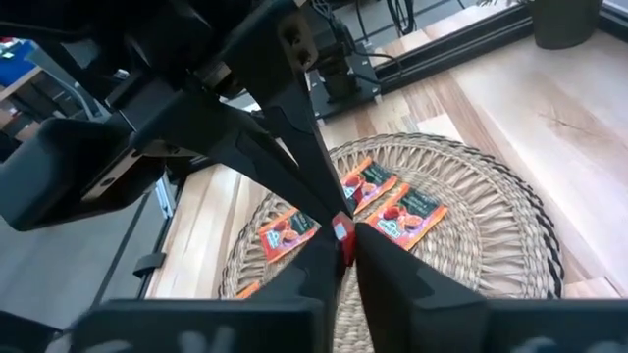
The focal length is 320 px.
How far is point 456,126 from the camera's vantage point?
0.428m

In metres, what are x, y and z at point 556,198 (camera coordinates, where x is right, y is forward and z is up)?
(0.236, 0.308, -0.020)

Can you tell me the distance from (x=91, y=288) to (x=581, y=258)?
237.1 cm

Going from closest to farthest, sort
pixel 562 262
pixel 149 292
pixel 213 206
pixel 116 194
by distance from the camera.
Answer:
pixel 116 194
pixel 562 262
pixel 149 292
pixel 213 206

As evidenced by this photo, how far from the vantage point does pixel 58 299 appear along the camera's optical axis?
2.001m

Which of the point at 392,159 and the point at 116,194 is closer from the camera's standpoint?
the point at 116,194

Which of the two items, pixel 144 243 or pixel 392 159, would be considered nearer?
pixel 392 159

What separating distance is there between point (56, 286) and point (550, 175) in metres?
2.758

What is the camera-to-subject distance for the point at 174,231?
552 millimetres

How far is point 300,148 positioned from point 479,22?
572mm

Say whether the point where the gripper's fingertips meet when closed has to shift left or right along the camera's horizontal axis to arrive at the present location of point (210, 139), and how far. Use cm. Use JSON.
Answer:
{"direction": "left", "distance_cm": 4.8}

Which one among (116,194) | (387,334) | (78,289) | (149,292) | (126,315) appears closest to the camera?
(126,315)

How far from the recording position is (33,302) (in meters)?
2.102

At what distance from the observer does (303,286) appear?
63 millimetres

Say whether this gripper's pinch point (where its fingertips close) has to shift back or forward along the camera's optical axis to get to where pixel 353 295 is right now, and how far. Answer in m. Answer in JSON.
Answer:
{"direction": "forward", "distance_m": 0.216}

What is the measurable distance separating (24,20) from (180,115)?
4.6cm

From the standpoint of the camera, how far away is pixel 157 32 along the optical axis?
0.105 meters

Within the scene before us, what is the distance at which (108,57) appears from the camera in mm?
108

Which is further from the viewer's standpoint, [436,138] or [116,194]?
[436,138]

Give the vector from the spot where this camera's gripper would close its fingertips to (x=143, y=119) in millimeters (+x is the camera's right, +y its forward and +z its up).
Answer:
(-72, 4, 39)

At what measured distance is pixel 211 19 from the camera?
0.111 meters

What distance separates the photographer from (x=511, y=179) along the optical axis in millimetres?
337

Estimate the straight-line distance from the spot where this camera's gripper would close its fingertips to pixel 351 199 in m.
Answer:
0.303

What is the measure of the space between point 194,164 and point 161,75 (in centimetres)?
57.9

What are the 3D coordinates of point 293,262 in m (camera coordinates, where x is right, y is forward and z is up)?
(-0.005, 0.075, -0.020)

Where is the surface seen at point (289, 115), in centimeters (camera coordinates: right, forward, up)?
(-0.9, 11.4, 2.2)

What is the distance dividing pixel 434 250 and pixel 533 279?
85 mm
